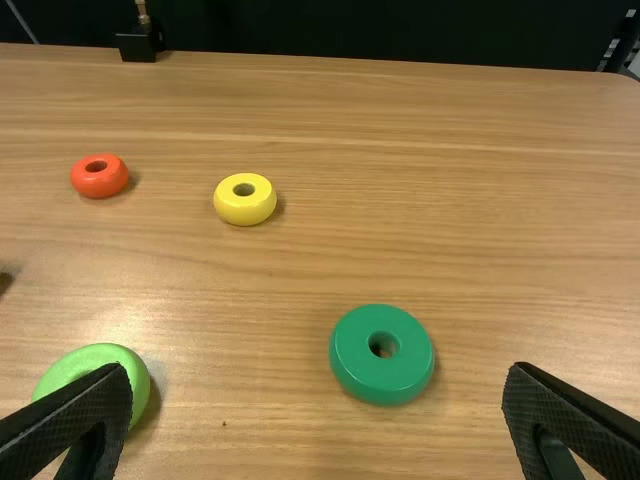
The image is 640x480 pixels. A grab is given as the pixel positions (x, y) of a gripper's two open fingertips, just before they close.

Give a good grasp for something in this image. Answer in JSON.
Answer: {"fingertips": [[313, 336], [448, 386]]}

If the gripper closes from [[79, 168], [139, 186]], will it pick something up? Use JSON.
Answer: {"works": true}

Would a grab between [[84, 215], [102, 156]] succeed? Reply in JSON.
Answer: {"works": true}

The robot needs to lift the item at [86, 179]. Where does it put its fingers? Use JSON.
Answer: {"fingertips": [[61, 195], [142, 171]]}

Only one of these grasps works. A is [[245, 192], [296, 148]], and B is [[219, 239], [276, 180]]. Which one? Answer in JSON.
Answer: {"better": "B", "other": "finger_hits_object"}

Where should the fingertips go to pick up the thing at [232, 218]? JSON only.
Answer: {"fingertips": [[202, 209], [289, 201]]}

